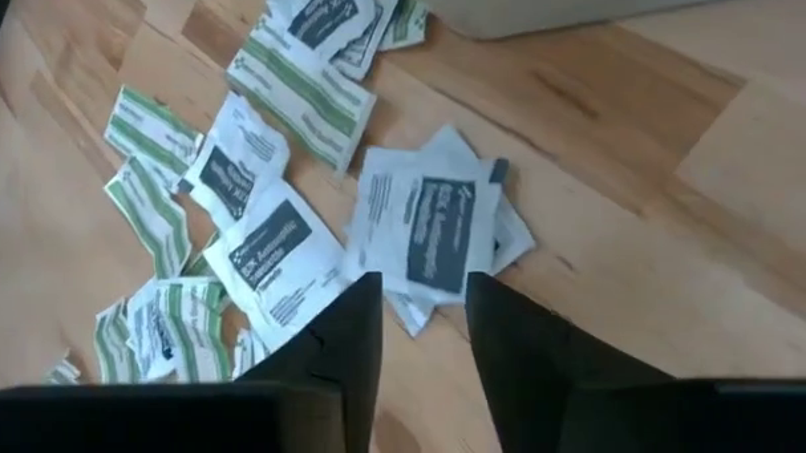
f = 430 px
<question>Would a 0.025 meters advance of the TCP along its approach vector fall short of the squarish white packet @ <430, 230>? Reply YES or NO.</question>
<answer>YES</answer>
